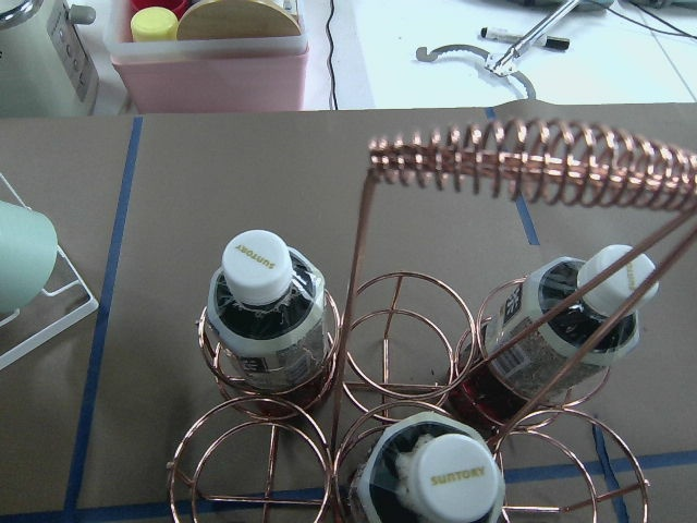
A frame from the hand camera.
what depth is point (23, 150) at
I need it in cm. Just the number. 52.3
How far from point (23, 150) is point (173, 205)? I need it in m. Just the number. 0.177
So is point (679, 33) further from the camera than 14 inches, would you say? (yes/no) Yes
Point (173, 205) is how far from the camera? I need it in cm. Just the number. 49.8
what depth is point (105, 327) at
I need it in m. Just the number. 0.428
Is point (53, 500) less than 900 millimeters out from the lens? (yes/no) Yes
